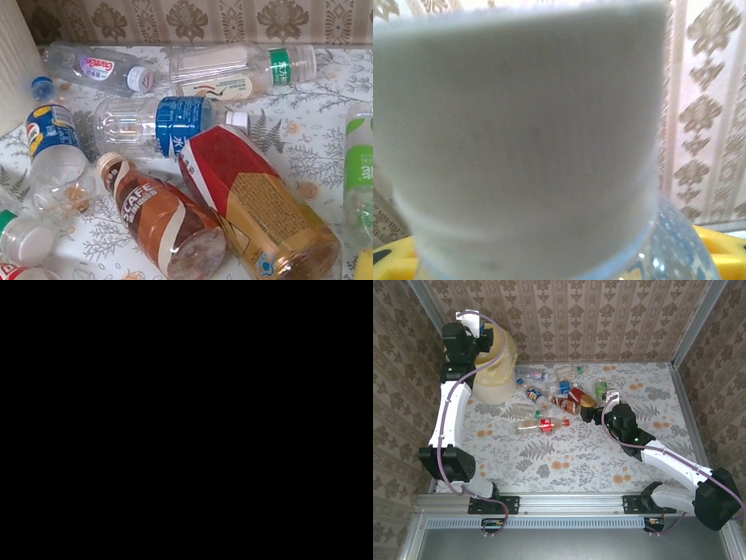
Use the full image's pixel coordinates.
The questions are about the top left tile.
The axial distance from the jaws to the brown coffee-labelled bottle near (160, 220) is 16.5 cm.
